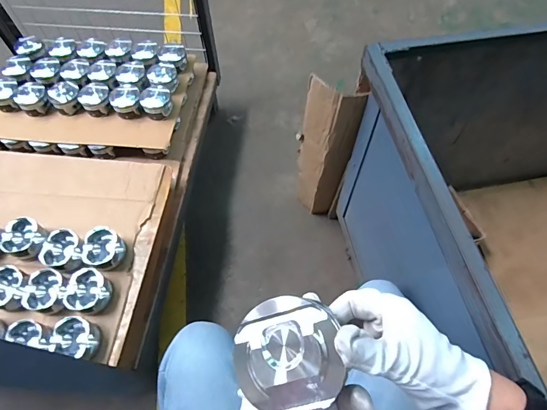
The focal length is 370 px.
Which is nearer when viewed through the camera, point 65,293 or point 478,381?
point 478,381

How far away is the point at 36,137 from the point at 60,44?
0.315m

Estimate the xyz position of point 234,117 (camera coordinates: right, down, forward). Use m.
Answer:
(-0.145, -0.325, 1.385)

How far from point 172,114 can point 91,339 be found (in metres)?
0.622

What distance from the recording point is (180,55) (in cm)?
114.4

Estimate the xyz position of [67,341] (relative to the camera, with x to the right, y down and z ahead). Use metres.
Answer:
(-0.415, 0.275, 0.749)

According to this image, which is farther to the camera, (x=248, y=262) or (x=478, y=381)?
(x=248, y=262)

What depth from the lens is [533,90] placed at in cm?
70.8

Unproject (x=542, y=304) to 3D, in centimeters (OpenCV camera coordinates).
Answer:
(60.8, 22.5, 84.0)

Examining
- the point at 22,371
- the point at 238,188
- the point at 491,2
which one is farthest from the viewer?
the point at 491,2

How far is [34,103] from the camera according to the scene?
1.080 metres

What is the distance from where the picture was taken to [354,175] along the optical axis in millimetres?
784

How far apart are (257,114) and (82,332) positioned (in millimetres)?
954

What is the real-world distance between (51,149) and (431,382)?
1132 mm

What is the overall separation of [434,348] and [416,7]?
1790 mm

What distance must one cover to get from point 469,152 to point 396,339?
0.692 metres

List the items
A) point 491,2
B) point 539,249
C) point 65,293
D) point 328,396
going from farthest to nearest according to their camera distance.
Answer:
1. point 491,2
2. point 539,249
3. point 65,293
4. point 328,396

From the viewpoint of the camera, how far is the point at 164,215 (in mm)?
943

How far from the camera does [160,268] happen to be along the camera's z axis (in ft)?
3.000

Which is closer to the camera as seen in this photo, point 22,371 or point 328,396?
point 328,396

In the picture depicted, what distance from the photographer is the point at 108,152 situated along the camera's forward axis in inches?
41.92

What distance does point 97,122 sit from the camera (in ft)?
3.509

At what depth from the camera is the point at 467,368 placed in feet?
0.944
